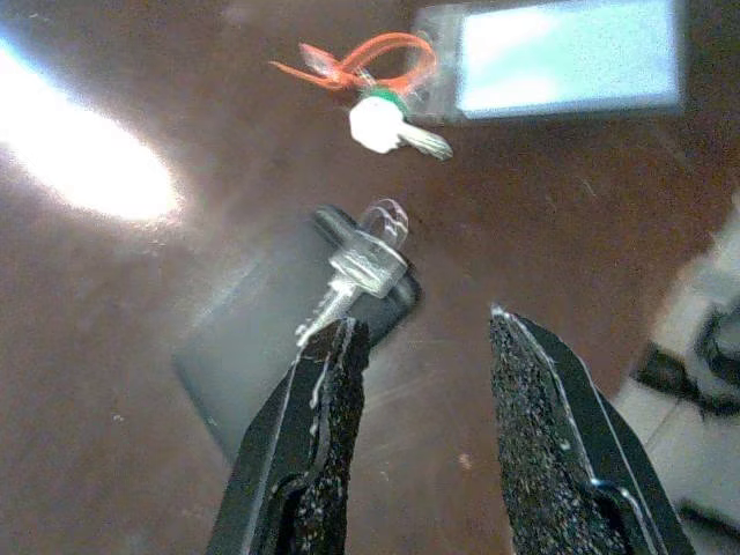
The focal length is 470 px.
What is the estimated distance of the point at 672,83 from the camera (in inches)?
6.37

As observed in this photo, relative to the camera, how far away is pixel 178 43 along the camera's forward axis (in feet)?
0.96

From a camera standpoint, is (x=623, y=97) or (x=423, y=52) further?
(x=423, y=52)

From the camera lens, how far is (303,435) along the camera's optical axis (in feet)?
0.24

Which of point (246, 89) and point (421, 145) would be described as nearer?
point (421, 145)

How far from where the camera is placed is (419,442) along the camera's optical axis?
0.16 meters

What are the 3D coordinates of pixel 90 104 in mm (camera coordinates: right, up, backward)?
(-185, 112, -306)

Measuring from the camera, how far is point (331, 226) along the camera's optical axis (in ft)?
0.66

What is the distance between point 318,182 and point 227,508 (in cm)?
16.7

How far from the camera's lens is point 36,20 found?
14.12 inches

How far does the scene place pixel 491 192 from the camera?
0.592ft

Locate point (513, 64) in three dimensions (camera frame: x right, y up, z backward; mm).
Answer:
(57, 86, -191)

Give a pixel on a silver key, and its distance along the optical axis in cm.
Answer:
(367, 256), 18.8 cm

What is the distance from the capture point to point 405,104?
0.678 ft

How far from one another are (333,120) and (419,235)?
0.08 m

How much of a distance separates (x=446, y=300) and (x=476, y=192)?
0.04 meters

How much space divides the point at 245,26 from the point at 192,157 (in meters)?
0.09

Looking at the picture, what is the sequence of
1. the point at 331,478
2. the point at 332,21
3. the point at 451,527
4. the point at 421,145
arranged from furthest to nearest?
the point at 332,21 → the point at 421,145 → the point at 451,527 → the point at 331,478
